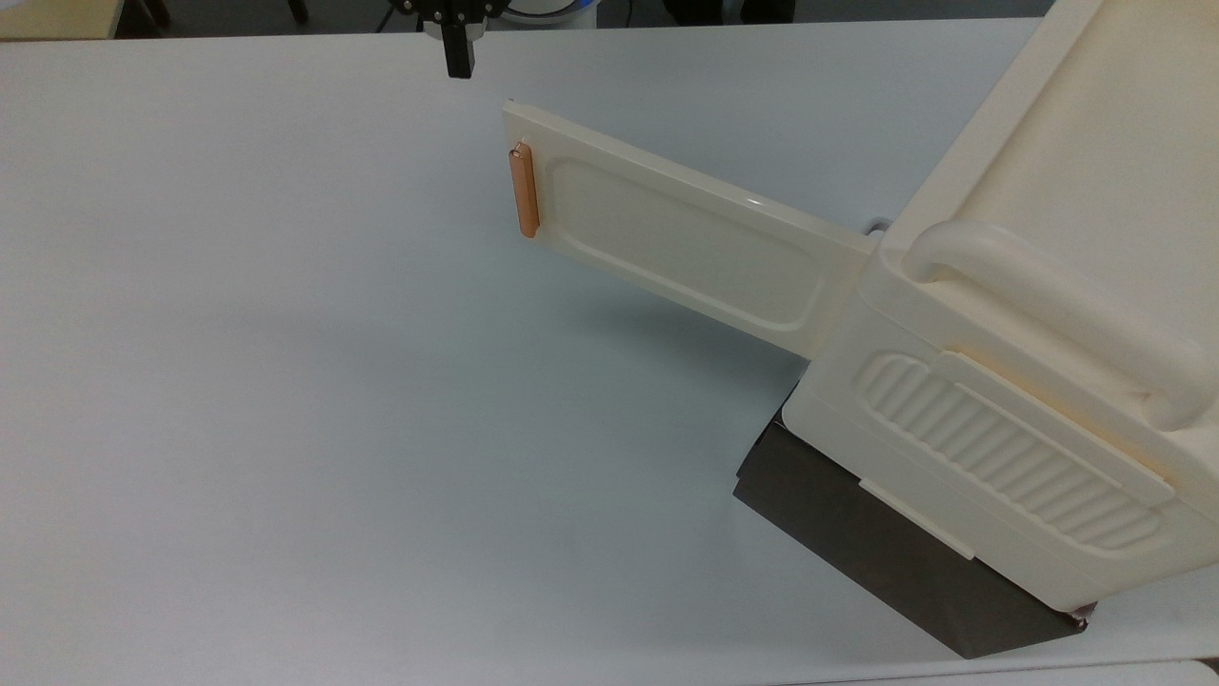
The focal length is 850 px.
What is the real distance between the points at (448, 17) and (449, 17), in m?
0.001
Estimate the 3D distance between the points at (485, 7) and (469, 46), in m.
0.033
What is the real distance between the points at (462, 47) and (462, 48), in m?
0.001
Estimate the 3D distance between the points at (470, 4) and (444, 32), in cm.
2.7
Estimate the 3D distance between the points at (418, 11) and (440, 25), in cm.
1.6
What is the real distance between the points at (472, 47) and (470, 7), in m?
0.029
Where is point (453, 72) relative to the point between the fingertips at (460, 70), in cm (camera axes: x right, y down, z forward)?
-0.3, 0.5, -1.0
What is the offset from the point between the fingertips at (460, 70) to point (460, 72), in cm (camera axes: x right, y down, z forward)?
0.2, 0.5, -1.0
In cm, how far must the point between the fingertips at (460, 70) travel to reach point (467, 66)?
1.2
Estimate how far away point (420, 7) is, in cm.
53.2
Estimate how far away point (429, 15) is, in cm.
53.1
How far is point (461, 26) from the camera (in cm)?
53.7
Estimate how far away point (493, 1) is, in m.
0.521
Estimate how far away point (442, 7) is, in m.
0.526
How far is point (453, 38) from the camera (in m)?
0.544
